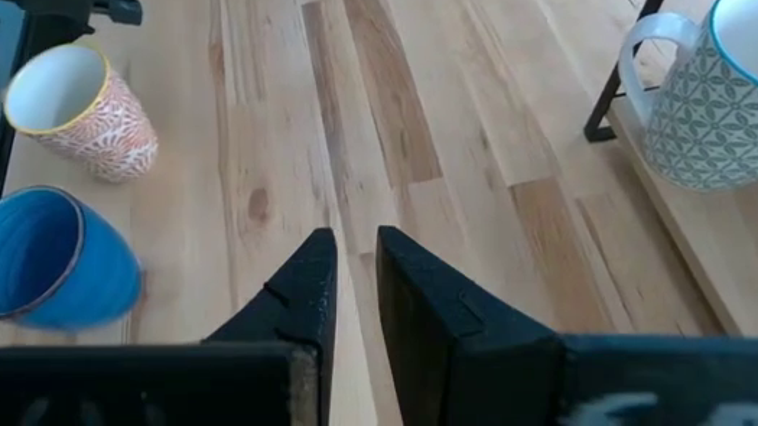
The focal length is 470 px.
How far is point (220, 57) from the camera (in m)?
0.481
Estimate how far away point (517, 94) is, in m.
0.400
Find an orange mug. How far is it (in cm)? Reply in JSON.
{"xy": [70, 71], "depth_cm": 36.0}
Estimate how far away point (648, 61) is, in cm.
39.4
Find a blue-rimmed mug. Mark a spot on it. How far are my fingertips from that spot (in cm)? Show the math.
Where the fingertips would meet: pixel (357, 246), depth ≈ 10.9 cm
Blue-rimmed mug: pixel (48, 266), depth ≈ 34.9 cm
Forward = object depth - fingertip depth = 34.9 - 10.9 = 24.0 cm
Right of the fingertips ≈ -20.9 cm
Down from the fingertips ≈ 5.6 cm
Total distance = √(forward² + right² + down²) = √(24.0² + (-20.9)² + 5.6²) = 32.3 cm
